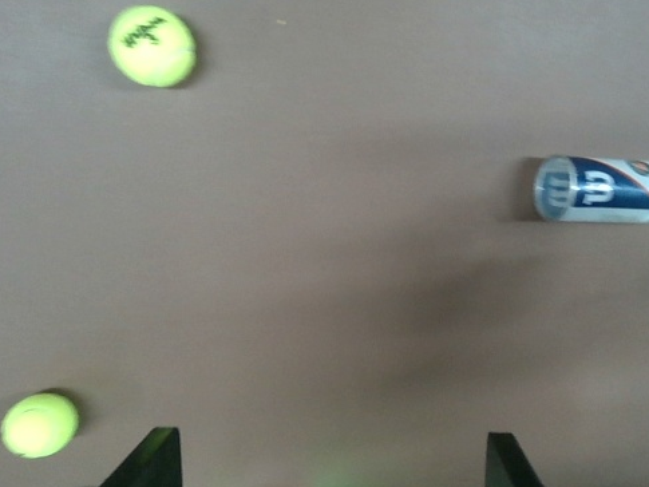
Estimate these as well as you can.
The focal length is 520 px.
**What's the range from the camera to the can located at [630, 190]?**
Somewhere near 543 mm.

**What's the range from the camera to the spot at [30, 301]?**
Somewhere near 580 mm.

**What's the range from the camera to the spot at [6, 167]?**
Somewhere near 540 mm.

